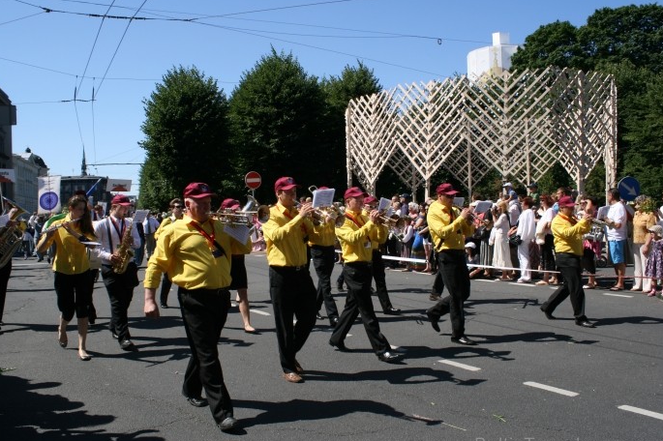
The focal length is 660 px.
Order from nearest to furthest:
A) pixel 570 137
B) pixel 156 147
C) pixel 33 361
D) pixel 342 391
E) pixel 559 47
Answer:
pixel 342 391
pixel 33 361
pixel 570 137
pixel 156 147
pixel 559 47

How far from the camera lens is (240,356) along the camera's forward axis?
25.3 ft

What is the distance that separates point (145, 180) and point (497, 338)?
1420 inches

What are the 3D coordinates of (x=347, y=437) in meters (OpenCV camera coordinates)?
(0.12, 1.64, 4.96)

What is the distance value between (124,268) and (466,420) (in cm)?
476

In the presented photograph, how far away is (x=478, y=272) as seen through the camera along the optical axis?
1519 centimetres

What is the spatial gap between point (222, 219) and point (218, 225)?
0.69 feet

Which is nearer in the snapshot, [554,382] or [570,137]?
[554,382]

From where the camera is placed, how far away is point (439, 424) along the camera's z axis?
5.22m

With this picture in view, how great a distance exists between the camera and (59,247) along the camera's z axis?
806cm

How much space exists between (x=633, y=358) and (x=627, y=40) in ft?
142

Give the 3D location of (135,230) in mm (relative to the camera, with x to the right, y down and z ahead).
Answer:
(-2553, 132, 8525)

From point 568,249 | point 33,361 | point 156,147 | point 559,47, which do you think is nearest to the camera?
point 33,361

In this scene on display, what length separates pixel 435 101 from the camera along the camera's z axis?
25341 mm

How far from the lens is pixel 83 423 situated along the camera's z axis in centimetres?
547

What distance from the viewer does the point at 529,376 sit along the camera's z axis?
6.57 metres

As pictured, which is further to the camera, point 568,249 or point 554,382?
point 568,249

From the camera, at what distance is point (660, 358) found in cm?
720

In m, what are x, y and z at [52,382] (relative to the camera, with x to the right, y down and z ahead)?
(-2.86, 1.66, 6.74)

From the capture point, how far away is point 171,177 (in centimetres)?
3622

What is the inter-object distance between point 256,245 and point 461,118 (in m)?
15.5

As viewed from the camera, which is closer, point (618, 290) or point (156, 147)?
point (618, 290)

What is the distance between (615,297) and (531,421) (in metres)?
7.21
